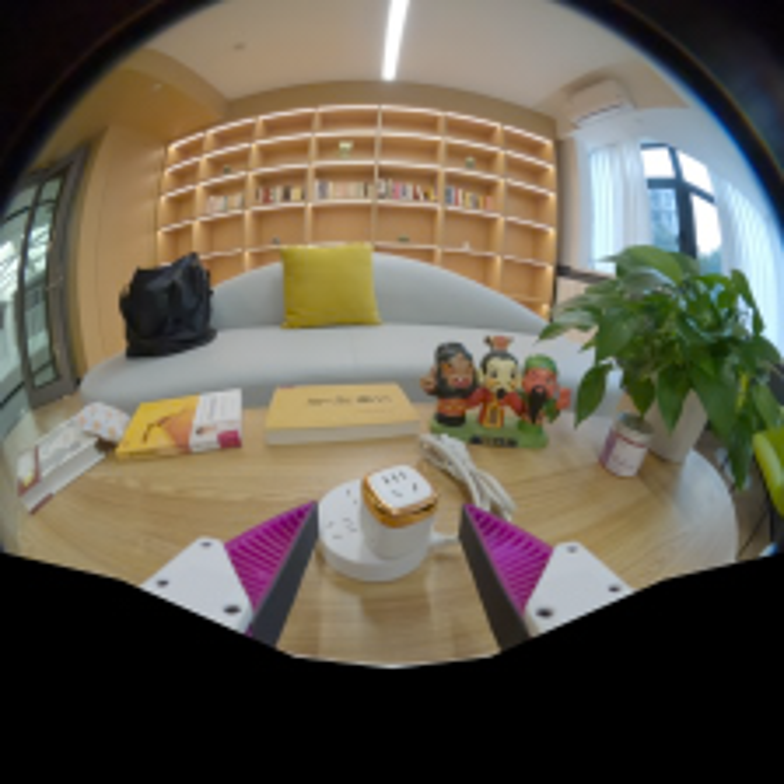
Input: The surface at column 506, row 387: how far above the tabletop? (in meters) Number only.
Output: 0.079
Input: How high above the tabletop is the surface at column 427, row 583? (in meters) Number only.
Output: 0.000
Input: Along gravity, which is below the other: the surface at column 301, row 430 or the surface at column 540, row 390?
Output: surface at column 301, row 430
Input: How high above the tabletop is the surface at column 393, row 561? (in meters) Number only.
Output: 0.027
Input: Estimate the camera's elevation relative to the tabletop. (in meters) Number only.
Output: 0.224
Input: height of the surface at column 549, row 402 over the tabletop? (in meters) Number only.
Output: 0.067
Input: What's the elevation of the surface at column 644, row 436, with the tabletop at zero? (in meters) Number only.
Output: 0.067
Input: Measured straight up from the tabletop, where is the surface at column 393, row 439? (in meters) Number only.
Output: 0.000
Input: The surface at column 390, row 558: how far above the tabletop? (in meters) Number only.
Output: 0.029
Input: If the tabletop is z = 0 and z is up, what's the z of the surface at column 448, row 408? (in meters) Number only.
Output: 0.038
